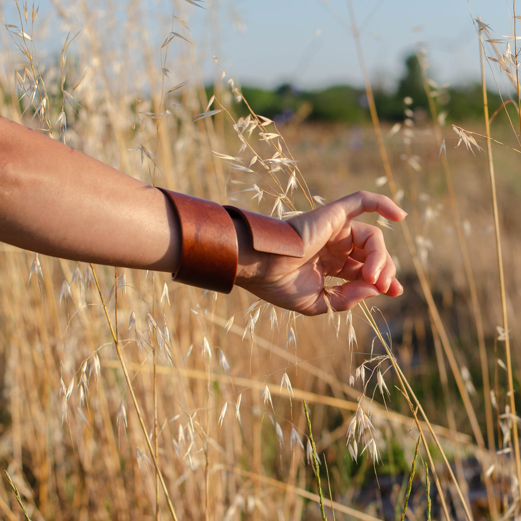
[INFO] dist the brown leather bracelet @ <221, 240> to the surface at <73, 225> (m): 0.11
[INFO] measured depth of the brown leather bracelet @ <221, 240> (m): 0.55
[INFO] lens-to-surface at <302, 247> distance (m): 0.57
[INFO] the surface at <19, 184> range from camera (m): 0.50
[INFO] lens-to-surface at <190, 232> distance (m): 0.54
[INFO] Euclidean distance the surface at <19, 184> to the surface at <302, 247> (m): 0.22
[INFO] the surface at <73, 225> distance to camera (m): 0.52
